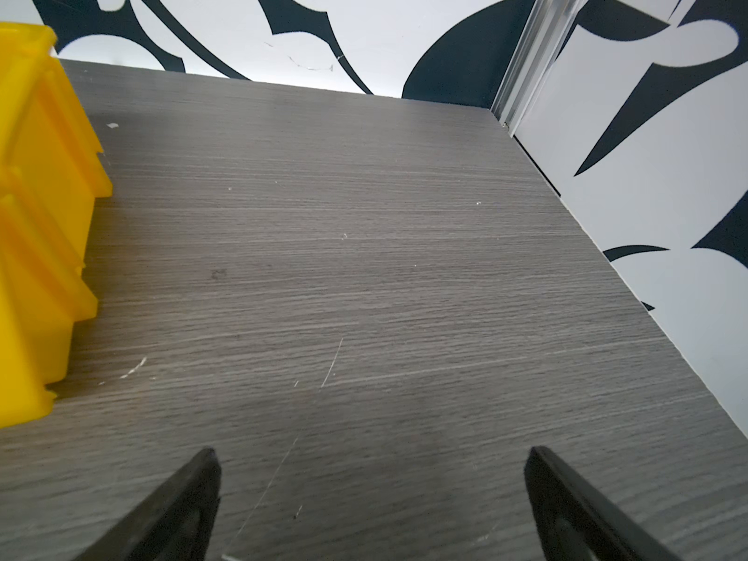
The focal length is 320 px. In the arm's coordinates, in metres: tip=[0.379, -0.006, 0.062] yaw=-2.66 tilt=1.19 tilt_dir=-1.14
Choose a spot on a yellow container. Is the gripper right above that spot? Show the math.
Yellow container: pixel (36, 207)
Where the gripper would land: (357, 497)
Error right in the image ≈ -0.130 m
Error up in the image ≈ 0.075 m
Image right, in the arm's axes = (cos(yaw), sin(yaw)) = (cos(-2.66), sin(-2.66)) = (-0.886, -0.463)
Image up, in the arm's axes = (-sin(yaw), cos(yaw)) = (0.463, -0.886)
Move = error right × image right + error up × image up = -0.130 × (-0.886, -0.463) + 0.075 × (0.463, -0.886) = (0.150, -0.006) m
New position = tip + move = (0.379, -0.006) + (0.150, -0.006) = (0.529, -0.012) m
Distance to move = √(0.150² + (-0.006)²) = 0.150 m
Lined up (within 0.02 m)? 0.150 ≥ 0.02, so no
